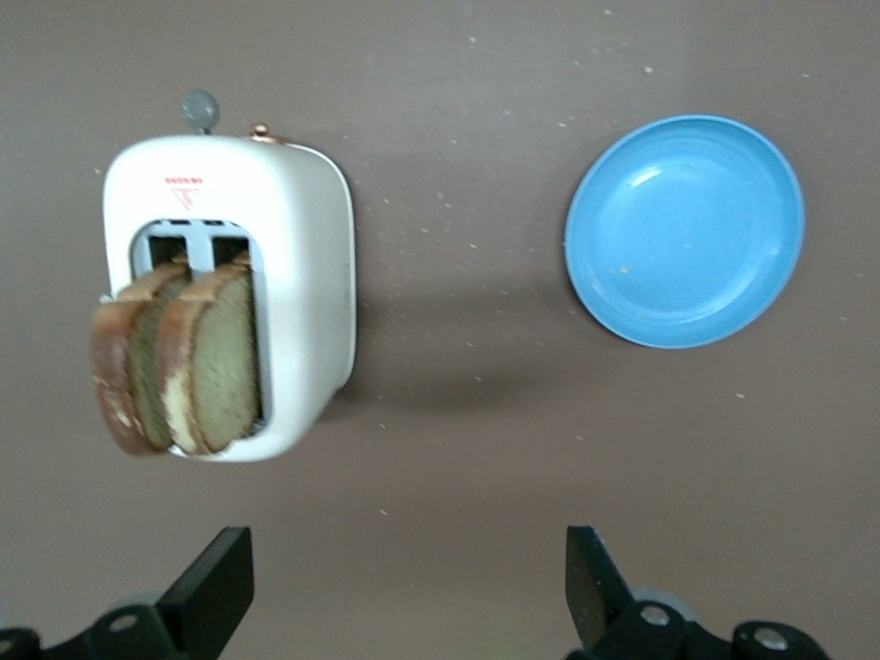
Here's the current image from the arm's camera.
Question: What advance is still needed to bring the fingertips level with the white toaster seen at <310, 289>? Give it in cm. No need to be exact. Just the number.
Answer: 20

Question: What advance is still needed to bring the fingertips level with the blue plate seen at <685, 231>? Give it in cm. No need to be exact. Just the number.
Answer: 32

Question: I need to line up with the blue plate seen at <685, 231>. How far sideways? Give it in cm. No need to be exact. Just the number. Positive means right.
Answer: 22

Question: What left-right shift would put the TCP in line with the white toaster seen at <310, 289>? Give it in cm. No need to be exact. Just the number. Count right as positive.
Answer: -8

Question: How much up or down, in gripper terms, separates the jaws' aim from the blue plate seen at <685, 231>? Give it in cm. No need to be exact. Just the number. Count down as positive.
Answer: -13

Question: In the end effector's frame, what's the up/down move from the current aim to the white toaster seen at <310, 289>? Give it in cm. No need to be exact. Just the number. Count down as positive.
Answer: -8

